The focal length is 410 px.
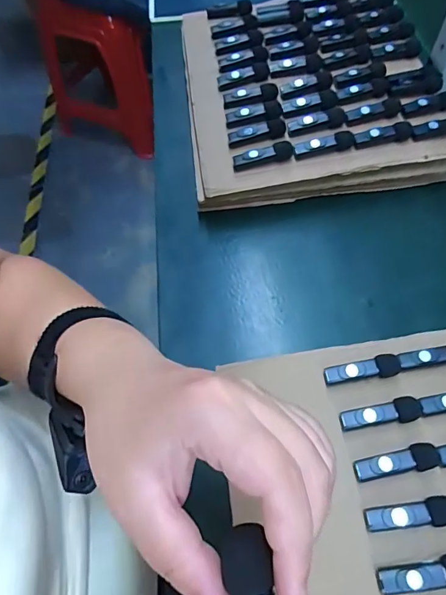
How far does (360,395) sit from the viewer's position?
0.355 metres

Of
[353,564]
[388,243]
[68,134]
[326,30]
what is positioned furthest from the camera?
[68,134]

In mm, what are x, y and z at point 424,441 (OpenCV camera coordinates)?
(162, 114, 327)

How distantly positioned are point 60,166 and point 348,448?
1415mm

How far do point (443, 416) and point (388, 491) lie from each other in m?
0.077

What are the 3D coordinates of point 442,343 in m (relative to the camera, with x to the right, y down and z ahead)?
(0.198, 0.040, 0.359)

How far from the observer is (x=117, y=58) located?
1227 millimetres

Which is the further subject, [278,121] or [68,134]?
[68,134]

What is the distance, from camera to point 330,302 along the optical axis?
404 mm

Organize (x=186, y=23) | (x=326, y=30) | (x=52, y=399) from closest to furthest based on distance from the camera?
(x=52, y=399) → (x=326, y=30) → (x=186, y=23)

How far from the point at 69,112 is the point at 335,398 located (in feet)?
5.018

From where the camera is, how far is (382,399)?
343mm

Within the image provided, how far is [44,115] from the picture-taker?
64.55 inches

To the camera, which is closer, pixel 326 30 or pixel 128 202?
pixel 326 30

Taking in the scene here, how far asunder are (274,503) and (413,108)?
17.54 inches

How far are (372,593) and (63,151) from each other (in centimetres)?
153.1

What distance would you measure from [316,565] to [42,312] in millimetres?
265

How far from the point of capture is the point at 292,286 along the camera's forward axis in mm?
417

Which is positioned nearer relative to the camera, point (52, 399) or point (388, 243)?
point (52, 399)

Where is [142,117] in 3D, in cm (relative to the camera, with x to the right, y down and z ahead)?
(-26.9, -61.6, 139.7)

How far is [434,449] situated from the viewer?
1.063 feet

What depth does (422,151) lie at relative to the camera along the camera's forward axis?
1.371 ft

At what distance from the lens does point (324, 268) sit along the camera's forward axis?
1.381 feet
